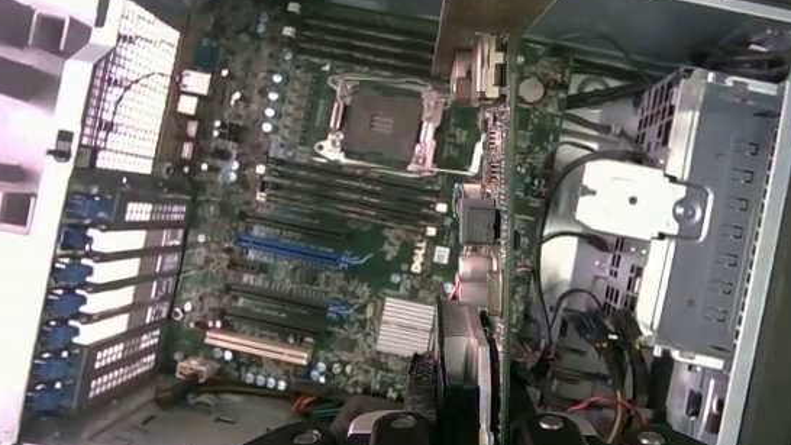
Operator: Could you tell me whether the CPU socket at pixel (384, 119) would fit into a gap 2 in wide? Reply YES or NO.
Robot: NO
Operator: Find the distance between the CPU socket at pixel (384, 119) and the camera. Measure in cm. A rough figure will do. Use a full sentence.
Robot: The camera sees the CPU socket at pixel (384, 119) at a depth of 47 cm.
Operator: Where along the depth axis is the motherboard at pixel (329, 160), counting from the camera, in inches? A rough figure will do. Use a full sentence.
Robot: The motherboard at pixel (329, 160) has a depth from the camera of 18 in.
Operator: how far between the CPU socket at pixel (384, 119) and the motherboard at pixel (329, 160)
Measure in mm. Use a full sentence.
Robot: The direct distance between the CPU socket at pixel (384, 119) and the motherboard at pixel (329, 160) works out to 56 mm.
